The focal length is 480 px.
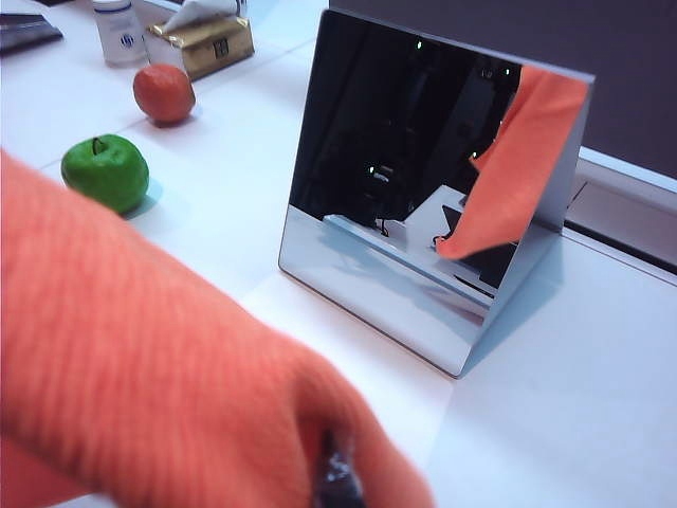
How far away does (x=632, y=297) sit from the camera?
0.439 meters

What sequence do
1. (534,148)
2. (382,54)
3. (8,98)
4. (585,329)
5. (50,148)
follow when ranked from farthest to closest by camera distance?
(8,98) → (50,148) → (585,329) → (382,54) → (534,148)

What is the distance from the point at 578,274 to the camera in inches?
18.03

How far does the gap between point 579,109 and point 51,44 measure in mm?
889

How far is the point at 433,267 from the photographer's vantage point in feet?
1.179

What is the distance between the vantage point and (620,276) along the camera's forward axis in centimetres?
45.7

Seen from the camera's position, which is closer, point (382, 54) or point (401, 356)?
point (382, 54)

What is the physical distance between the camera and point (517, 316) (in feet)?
1.386

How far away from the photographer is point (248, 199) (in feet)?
1.757

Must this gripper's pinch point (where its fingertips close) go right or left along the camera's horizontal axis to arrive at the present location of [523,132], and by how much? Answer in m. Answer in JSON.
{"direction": "right", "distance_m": 0.116}

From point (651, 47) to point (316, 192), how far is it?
36.6 cm

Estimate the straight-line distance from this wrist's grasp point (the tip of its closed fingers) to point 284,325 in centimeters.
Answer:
32.2

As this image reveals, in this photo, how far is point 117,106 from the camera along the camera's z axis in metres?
0.678

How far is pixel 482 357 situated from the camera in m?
0.393

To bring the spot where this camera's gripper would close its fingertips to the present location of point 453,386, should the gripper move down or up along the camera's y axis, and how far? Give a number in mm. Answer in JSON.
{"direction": "down", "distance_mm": 67}

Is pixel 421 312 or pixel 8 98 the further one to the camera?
pixel 8 98

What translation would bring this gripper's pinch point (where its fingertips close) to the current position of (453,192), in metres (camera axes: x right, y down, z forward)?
(0.084, -0.079, 0.236)

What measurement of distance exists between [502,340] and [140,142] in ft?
1.620

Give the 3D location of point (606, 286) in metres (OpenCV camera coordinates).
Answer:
(0.243, 0.031, 0.448)

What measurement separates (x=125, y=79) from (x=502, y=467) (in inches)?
28.52

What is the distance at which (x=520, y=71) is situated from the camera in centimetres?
28.4

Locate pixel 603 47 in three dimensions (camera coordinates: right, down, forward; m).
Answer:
(0.268, -0.213, 0.501)

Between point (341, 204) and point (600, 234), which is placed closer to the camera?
point (341, 204)

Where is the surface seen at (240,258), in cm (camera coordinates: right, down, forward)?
(-10.2, 0.6, 47.0)

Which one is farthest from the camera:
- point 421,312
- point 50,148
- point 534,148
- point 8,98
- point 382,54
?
point 8,98

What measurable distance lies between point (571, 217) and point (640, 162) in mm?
114

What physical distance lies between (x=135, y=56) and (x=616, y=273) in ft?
2.439
